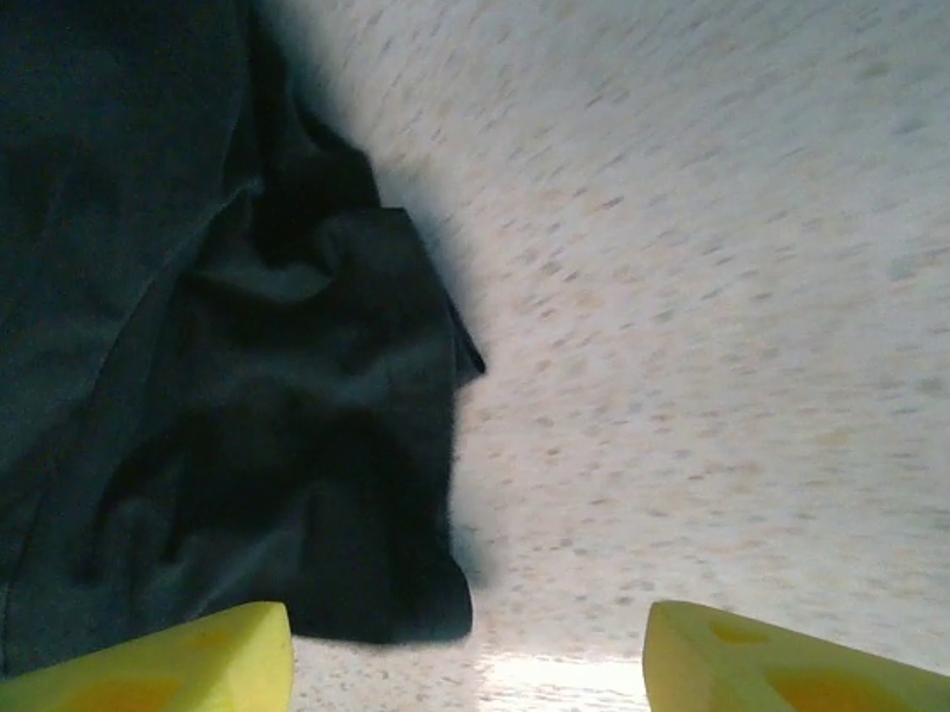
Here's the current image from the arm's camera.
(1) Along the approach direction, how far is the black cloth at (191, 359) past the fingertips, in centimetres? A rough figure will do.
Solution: 14 centimeters
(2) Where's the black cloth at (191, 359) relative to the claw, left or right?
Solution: left
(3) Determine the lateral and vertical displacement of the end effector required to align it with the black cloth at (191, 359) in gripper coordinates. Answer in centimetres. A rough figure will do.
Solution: left 9 centimeters / down 2 centimeters
